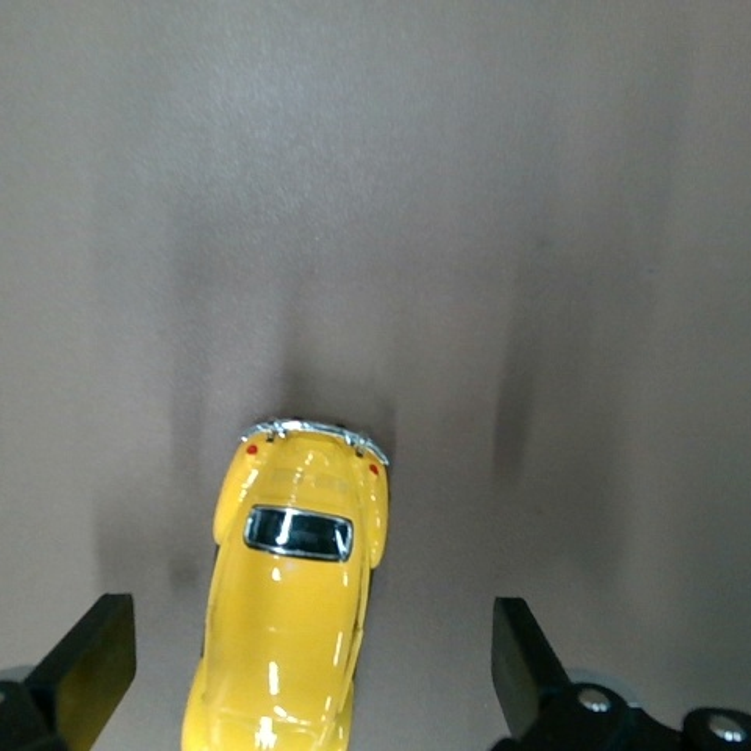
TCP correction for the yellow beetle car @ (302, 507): 0.2cm to the left, then 3.3cm up.
